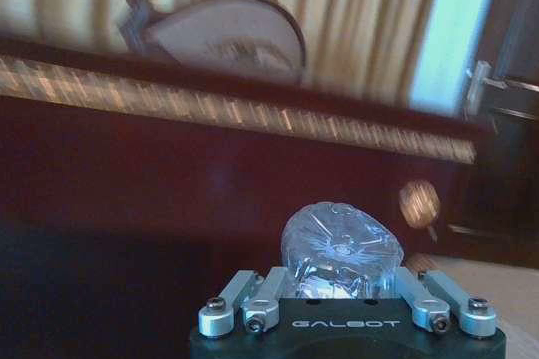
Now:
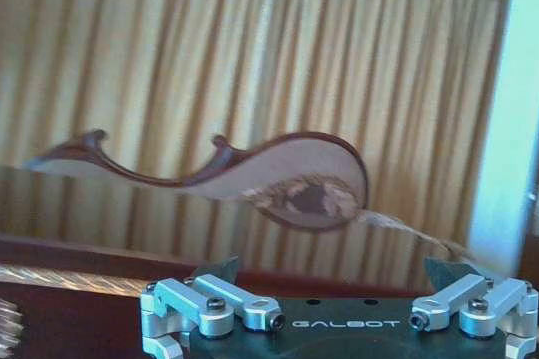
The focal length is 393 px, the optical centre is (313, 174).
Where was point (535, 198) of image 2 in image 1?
[472, 75]
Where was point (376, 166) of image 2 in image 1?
[316, 37]
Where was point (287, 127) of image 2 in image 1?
out of view
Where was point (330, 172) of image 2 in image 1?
[266, 41]
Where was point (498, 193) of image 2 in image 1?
[437, 72]
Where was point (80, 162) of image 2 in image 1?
out of view
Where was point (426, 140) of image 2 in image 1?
[370, 15]
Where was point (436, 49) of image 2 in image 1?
out of view
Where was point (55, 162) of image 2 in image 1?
out of view
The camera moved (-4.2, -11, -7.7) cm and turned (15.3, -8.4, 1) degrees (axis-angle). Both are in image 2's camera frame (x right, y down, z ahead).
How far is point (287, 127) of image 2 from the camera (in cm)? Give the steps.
Match in image 1: out of view, so can't triangulate
Depth by eye ≈ 253.8 cm
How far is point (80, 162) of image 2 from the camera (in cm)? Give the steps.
Match in image 1: out of view, so can't triangulate
Depth by eye ≈ 180.9 cm
